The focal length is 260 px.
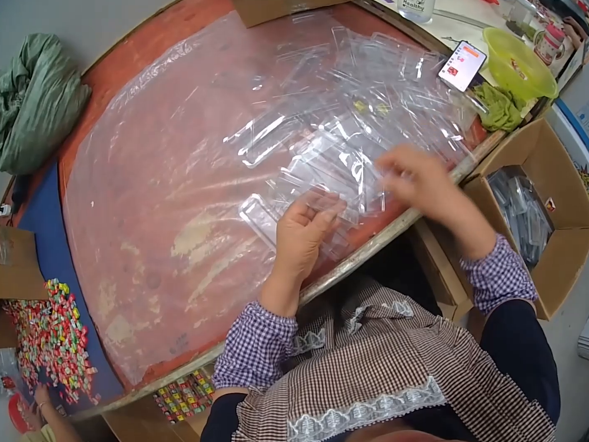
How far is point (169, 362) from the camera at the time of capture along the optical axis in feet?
1.322

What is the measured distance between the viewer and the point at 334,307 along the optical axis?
0.517 m

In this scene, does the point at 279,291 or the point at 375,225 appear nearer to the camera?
the point at 279,291

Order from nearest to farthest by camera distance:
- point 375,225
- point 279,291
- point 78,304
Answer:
point 279,291 < point 375,225 < point 78,304

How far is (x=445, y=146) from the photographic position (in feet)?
1.256

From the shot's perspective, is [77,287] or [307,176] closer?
[307,176]

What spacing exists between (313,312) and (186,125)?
487mm

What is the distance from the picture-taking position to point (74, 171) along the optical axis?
1.774 feet

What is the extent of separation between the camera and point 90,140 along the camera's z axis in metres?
0.551

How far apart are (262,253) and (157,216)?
0.239 m

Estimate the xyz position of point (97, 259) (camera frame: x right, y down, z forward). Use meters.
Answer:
(-0.469, 0.089, 0.467)

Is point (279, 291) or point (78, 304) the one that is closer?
point (279, 291)

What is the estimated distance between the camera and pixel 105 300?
445 mm

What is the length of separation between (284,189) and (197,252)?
0.638 feet

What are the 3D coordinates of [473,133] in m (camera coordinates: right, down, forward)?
(0.369, -0.184, 0.408)

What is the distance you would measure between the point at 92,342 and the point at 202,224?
44.8cm

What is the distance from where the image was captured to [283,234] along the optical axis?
332 millimetres

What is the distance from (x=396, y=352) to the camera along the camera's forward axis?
0.246m

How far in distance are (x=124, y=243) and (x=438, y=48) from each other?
34.48 inches

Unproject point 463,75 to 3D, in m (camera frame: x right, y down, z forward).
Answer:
(0.385, -0.335, 0.417)

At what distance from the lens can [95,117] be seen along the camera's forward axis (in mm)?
575

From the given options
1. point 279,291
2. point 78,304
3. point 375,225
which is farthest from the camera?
point 78,304

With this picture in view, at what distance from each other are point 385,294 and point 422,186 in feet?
0.872
